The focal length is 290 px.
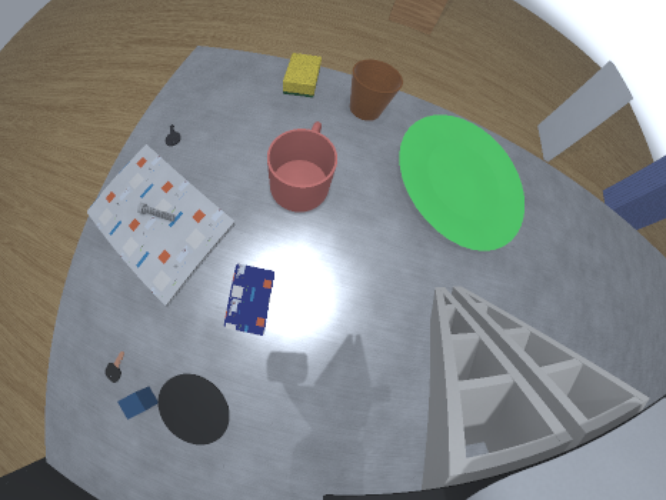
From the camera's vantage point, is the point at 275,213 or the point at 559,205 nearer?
the point at 275,213

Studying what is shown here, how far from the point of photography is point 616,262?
1.628 ft

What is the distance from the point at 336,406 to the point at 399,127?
1.480 ft

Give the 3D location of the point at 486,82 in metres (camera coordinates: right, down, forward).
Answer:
(1.065, -1.163, 1.545)

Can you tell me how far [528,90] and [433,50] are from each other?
87.3 centimetres

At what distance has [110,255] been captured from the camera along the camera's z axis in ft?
1.10

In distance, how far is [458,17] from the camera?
1.78 m

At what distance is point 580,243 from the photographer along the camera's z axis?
0.48 metres

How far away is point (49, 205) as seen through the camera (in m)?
0.92

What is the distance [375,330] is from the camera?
369 millimetres

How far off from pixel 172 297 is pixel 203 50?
19.40 inches

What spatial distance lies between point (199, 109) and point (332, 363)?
45.4 centimetres

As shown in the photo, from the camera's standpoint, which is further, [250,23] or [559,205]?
[250,23]

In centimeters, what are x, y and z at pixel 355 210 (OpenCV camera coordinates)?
(3.2, -5.6, 40.7)

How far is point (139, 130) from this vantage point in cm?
38.7

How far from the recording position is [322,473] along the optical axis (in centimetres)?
30.8

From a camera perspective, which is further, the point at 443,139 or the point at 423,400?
the point at 443,139
